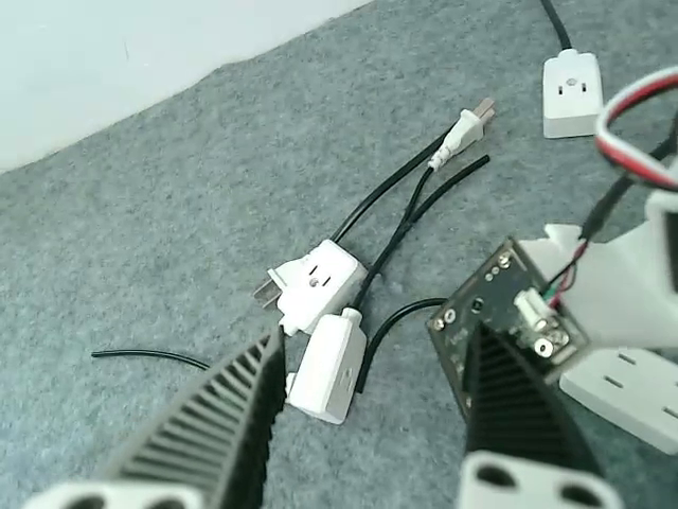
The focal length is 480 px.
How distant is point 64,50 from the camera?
0.401 metres

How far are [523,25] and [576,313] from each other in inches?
11.03

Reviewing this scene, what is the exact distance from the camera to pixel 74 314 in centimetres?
35.1

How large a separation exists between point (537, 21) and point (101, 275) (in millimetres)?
364

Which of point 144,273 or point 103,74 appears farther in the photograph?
point 103,74

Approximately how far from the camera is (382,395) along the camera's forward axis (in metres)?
0.244

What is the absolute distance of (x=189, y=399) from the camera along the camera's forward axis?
0.096 m

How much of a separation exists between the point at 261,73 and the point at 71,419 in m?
0.303

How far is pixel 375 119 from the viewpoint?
341 mm

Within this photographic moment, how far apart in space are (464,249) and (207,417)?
0.669 feet

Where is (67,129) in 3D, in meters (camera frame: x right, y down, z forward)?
(-0.260, -0.121, 0.462)

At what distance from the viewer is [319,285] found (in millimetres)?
264

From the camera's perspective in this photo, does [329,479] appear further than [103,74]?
No

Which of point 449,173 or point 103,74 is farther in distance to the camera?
point 103,74

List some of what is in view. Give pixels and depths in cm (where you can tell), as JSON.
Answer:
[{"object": "single socket", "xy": [572, 89], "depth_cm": 27.0}, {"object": "white adapter", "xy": [313, 280], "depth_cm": 26.8}, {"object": "cord-end socket", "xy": [329, 366]}]

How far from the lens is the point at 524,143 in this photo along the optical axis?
287 mm

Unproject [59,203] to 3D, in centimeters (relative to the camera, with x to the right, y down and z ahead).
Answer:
(-24.7, -4.7, 42.8)

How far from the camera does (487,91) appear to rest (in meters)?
0.317
